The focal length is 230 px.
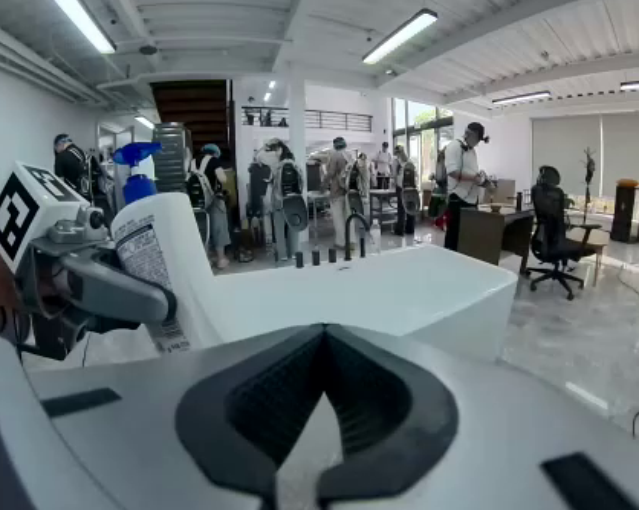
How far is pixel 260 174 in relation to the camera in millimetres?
3470

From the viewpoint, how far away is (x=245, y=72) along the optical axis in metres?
2.626

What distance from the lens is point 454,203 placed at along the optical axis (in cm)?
214.8

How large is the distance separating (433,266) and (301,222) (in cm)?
183.6

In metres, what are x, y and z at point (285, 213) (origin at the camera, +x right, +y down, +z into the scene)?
(-0.410, -0.491, 2.691)

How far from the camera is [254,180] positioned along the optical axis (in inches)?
137.68

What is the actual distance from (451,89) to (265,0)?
13.237 ft

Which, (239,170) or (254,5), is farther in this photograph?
(239,170)

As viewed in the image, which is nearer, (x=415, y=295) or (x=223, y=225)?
(x=415, y=295)

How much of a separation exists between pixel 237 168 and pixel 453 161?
9.750 feet

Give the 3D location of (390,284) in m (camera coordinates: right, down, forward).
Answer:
(0.340, 0.149, 1.098)

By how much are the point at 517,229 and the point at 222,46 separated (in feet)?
14.040

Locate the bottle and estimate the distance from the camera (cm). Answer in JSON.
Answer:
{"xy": [159, 257], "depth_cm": 17.0}

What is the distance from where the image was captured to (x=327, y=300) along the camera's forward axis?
101.7 cm

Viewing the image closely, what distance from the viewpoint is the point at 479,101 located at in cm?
394.4

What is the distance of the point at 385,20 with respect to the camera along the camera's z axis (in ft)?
5.609

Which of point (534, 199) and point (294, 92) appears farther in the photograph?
point (294, 92)

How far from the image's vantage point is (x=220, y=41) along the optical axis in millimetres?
2043

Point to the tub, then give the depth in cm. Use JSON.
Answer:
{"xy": [366, 289], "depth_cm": 107.9}
